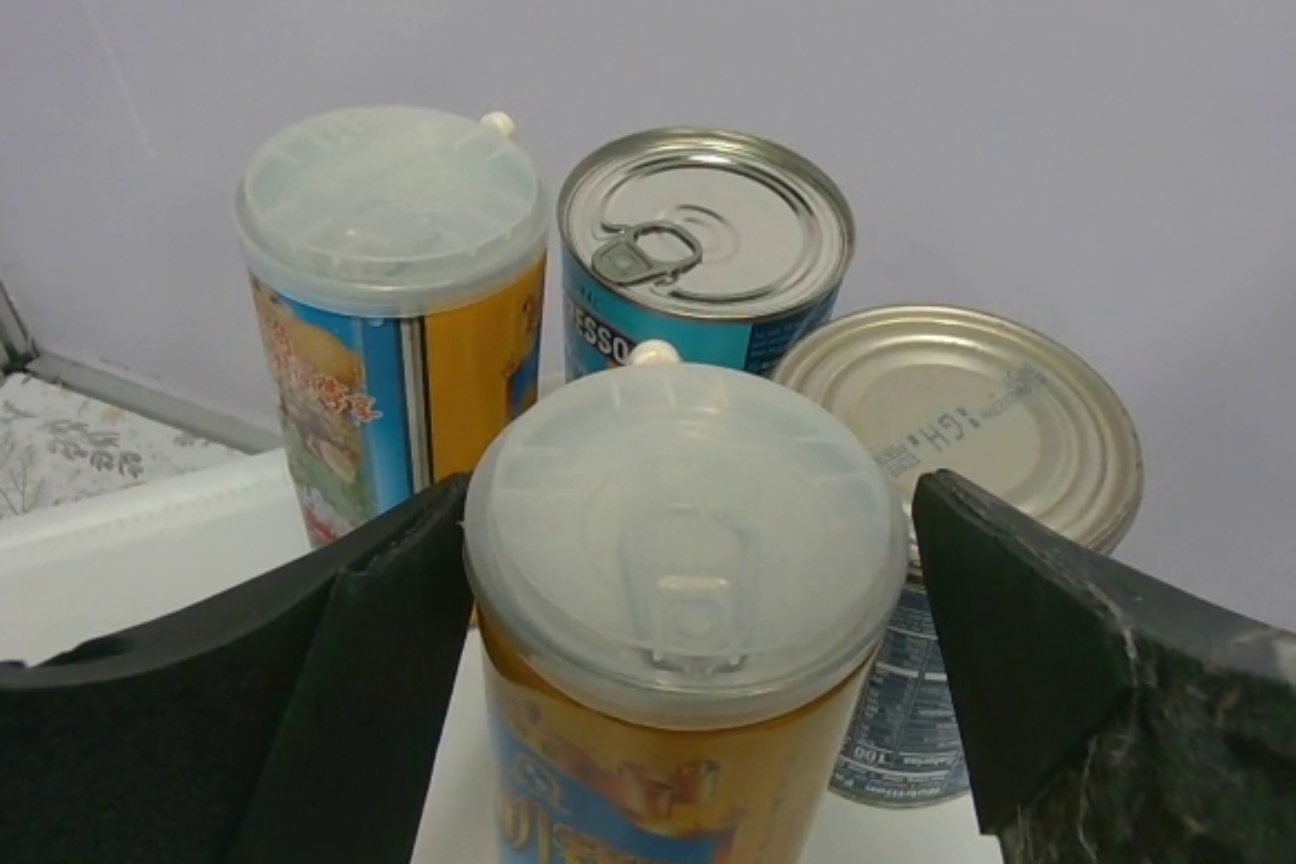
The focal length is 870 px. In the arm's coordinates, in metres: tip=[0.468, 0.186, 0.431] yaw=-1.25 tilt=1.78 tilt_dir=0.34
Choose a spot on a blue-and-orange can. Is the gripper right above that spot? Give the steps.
Blue-and-orange can: pixel (387, 352)
Going straight down, the gripper lands at: (701, 489)
Error right in the image ≈ -0.065 m
Error up in the image ≈ 0.039 m
Image right, in the arm's axes = (cos(yaw), sin(yaw)) = (cos(-1.25), sin(-1.25)) = (0.315, -0.949)
Image up, in the arm's axes = (-sin(yaw), cos(yaw)) = (0.949, 0.315)
Move = error right × image right + error up × image up = -0.065 × (0.315, -0.949) + 0.039 × (0.949, 0.315) = (0.017, 0.074) m
New position = tip + move = (0.468, 0.186) + (0.017, 0.074) = (0.485, 0.260) m
Length of the move = √(0.017² + 0.074²) = 0.076 m
Lined up (within 0.02 m)? 0.076 ≥ 0.02, so no
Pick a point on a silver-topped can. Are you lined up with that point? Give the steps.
Silver-topped can: pixel (968, 425)
Going straight down, the gripper lands at: (701, 489)
Error right in the image ≈ 0.061 m
Error up in the image ≈ 0.042 m
Image right, in the arm's axes = (cos(yaw), sin(yaw)) = (cos(-1.25), sin(-1.25)) = (0.315, -0.949)
Image up, in the arm's axes = (-sin(yaw), cos(yaw)) = (0.949, 0.315)
Move = error right × image right + error up × image up = 0.061 × (0.315, -0.949) + 0.042 × (0.949, 0.315) = (0.059, -0.045) m
New position = tip + move = (0.468, 0.186) + (0.059, -0.045) = (0.527, 0.141) m
Length of the move = √(0.059² + (-0.045)²) = 0.074 m
Lined up (within 0.02 m)? 0.074 ≥ 0.02, so no
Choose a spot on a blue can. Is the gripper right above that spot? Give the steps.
Blue can: pixel (701, 260)
Going straight down, the gripper lands at: (701, 489)
Error right in the image ≈ 0.001 m
Error up in the image ≈ 0.107 m
Image right, in the arm's axes = (cos(yaw), sin(yaw)) = (cos(-1.25), sin(-1.25)) = (0.315, -0.949)
Image up, in the arm's axes = (-sin(yaw), cos(yaw)) = (0.949, 0.315)
Move = error right × image right + error up × image up = 0.001 × (0.315, -0.949) + 0.107 × (0.949, 0.315) = (0.102, 0.033) m
New position = tip + move = (0.468, 0.186) + (0.102, 0.033) = (0.570, 0.219) m
Length of the move = √(0.102² + 0.033²) = 0.107 m
Lined up (within 0.02 m)? 0.107 ≥ 0.02, so no
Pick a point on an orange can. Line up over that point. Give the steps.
Orange can: pixel (656, 794)
Going straight down, the gripper lands at: (701, 489)
Error right in the image ≈ -0.005 m
Error up in the image ≈ -0.047 m
Image right, in the arm's axes = (cos(yaw), sin(yaw)) = (cos(-1.25), sin(-1.25)) = (0.315, -0.949)
Image up, in the arm's axes = (-sin(yaw), cos(yaw)) = (0.949, 0.315)
Move = error right × image right + error up × image up = -0.005 × (0.315, -0.949) + (-0.047) × (0.949, 0.315) = (-0.046, -0.010) m
New position = tip + move = (0.468, 0.186) + (-0.046, -0.010) = (0.422, 0.176) m
Length of the move = √((-0.046)² + (-0.010)²) = 0.047 m
Lined up already (within 0.02 m)? 0.047 ≥ 0.02, so no
